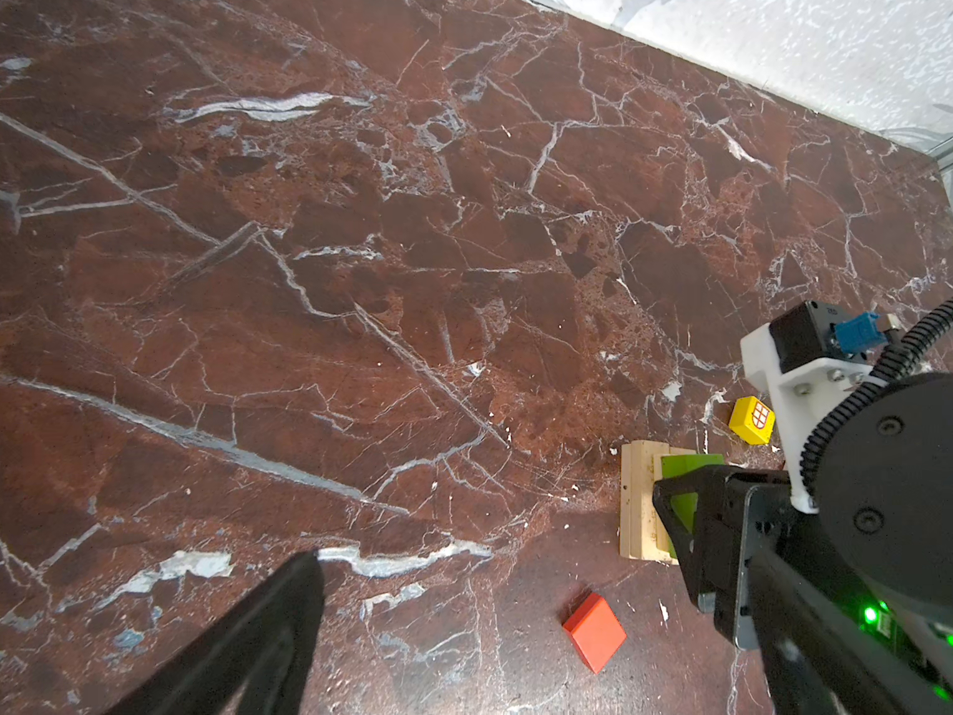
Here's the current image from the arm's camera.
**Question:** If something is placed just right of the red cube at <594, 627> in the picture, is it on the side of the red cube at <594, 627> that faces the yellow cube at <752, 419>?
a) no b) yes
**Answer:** b)

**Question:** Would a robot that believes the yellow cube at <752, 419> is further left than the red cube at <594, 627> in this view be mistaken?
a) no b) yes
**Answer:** b)

